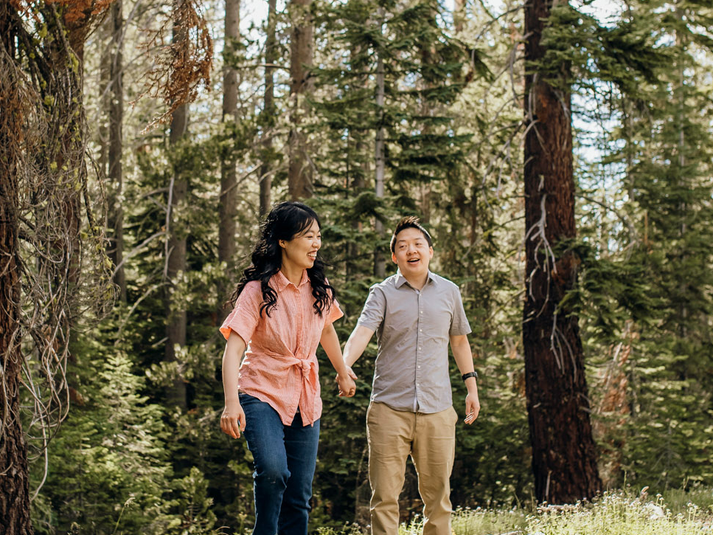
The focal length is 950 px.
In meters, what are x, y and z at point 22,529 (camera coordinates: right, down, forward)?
(-2.30, 1.80, 6.53)

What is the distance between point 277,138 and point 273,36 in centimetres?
216

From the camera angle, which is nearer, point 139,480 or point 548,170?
point 548,170

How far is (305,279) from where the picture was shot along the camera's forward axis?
17.4 ft

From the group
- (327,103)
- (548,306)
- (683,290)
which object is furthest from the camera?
(683,290)

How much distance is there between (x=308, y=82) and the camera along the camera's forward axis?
16.1 metres

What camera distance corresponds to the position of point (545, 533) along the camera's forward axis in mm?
7101

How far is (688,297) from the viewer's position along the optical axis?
22.8 meters

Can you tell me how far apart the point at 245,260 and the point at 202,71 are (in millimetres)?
10734

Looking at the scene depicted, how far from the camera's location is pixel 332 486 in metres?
16.6

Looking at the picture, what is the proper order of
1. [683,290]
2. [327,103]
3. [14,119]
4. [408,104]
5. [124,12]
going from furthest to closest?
[683,290]
[124,12]
[408,104]
[327,103]
[14,119]

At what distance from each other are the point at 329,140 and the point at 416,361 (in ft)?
31.4

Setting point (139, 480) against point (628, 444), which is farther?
point (628, 444)

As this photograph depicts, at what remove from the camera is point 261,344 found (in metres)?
5.02

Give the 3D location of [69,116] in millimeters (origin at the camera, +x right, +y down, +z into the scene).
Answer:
(-2160, -1134, 7029)

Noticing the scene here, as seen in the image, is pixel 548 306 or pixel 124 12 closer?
pixel 548 306

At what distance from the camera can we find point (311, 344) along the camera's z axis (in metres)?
5.19

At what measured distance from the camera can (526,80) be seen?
36.0 ft

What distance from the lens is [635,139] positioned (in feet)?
66.6

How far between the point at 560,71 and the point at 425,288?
225 inches

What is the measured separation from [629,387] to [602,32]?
12701 millimetres

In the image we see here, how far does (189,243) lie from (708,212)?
40.4 ft

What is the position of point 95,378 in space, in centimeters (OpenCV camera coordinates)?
(-451, 190, 1630)
